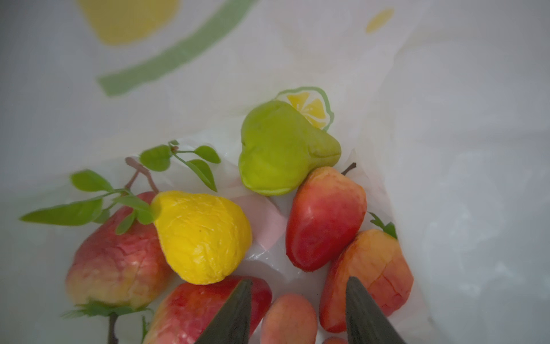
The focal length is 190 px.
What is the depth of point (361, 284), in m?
0.082
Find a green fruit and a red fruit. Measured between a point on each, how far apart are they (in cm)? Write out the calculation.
Green fruit: pixel (285, 147), depth ≈ 12.7 cm
Red fruit: pixel (329, 204), depth ≈ 12.7 cm
Difference across the image ≈ 4.6 cm
Depth difference = 12.7 − 12.7 = 0.0 cm
Distance = √(difference across the image² + depth difference²) = √(4.6² + 0.0²) = 4.6 cm
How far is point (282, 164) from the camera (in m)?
0.125
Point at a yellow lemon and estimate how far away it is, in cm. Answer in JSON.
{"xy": [203, 225], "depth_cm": 11.8}
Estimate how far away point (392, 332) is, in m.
0.060
